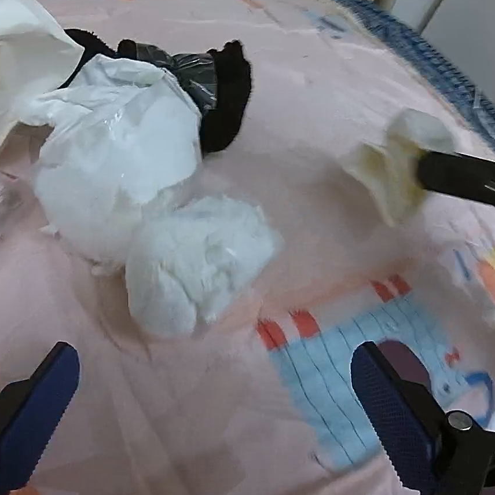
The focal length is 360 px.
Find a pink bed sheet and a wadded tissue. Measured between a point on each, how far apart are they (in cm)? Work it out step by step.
Pink bed sheet: pixel (157, 480), depth: about 11.1 cm
Wadded tissue: pixel (200, 266), depth: about 12.1 cm
Gap in the image plane: about 8.1 cm
Depth gap = 12.1 - 11.1 = 1.0 cm
Distance = sqrt(gap in the image plane^2 + depth gap^2) = sqrt(8.1^2 + 1.0^2) = 8.2 cm
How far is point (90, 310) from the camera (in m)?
0.14
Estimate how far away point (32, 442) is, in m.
0.07
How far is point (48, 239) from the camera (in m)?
0.15
